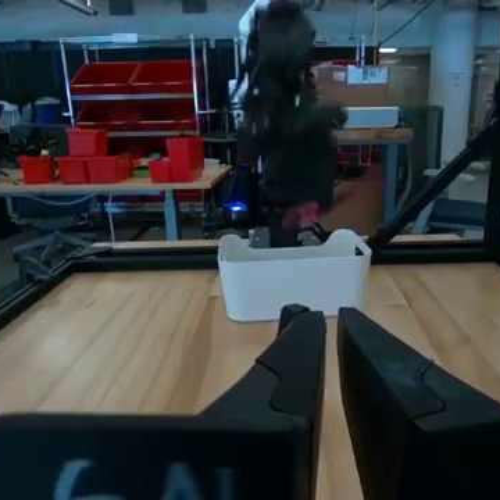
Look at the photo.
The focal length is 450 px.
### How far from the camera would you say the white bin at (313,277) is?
55.5 cm

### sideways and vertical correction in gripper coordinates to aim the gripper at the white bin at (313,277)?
right by 0.9 cm and down by 16.0 cm

